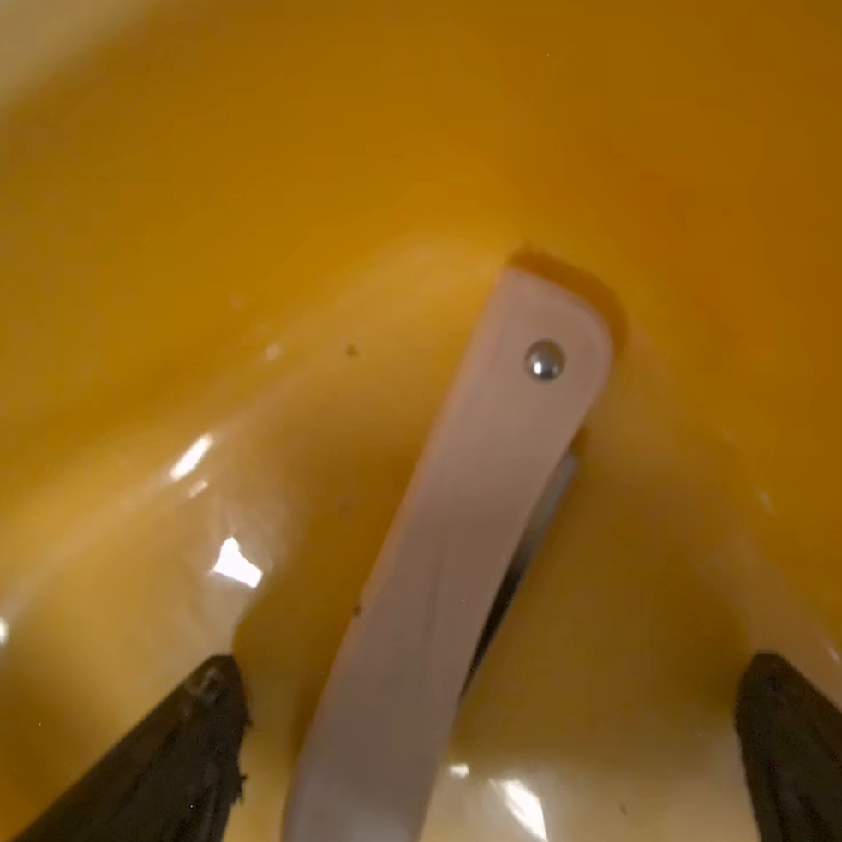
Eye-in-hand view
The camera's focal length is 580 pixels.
<question>How far should I advance the hand so its fingertips are level with the pale pink folded fruit knife @ (455, 564)? Answer in a sentence.</question>
<answer>The pale pink folded fruit knife @ (455, 564) lies ahead of the gripper tips, along the gripper axis, by 0.007m.</answer>
<question>lateral/vertical alignment correction for the pale pink folded fruit knife @ (455, 564)
Answer in a sentence.</question>
<answer>Aligning the claw with the pale pink folded fruit knife @ (455, 564) in the tool frame takes 0.004m to the left and 0.019m up.</answer>
